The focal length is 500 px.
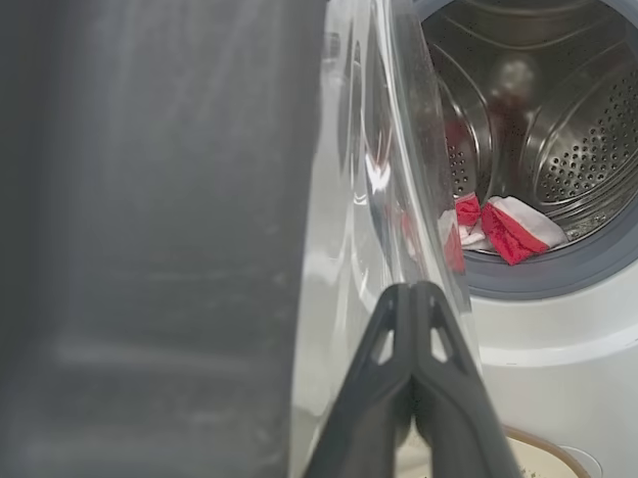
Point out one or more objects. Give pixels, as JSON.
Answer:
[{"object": "door", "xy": [116, 216]}]

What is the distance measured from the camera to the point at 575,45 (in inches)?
26.70

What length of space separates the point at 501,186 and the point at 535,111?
0.445 feet

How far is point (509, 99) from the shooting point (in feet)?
2.484

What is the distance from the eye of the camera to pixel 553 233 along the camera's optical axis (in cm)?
54.8

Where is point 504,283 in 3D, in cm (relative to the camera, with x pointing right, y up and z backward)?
(20.0, -4.9, -51.3)

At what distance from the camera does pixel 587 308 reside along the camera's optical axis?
491 millimetres

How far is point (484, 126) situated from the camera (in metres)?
0.791

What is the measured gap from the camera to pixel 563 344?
51.6 cm

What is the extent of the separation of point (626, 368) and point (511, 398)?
135 millimetres

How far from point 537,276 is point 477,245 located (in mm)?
90

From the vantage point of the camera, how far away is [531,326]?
1.718ft

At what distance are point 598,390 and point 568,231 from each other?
7.32 inches

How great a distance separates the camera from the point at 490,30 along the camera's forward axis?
2.356ft

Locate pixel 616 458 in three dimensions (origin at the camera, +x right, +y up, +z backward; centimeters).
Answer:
(36.3, -27.3, -54.8)

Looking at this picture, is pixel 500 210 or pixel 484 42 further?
pixel 484 42
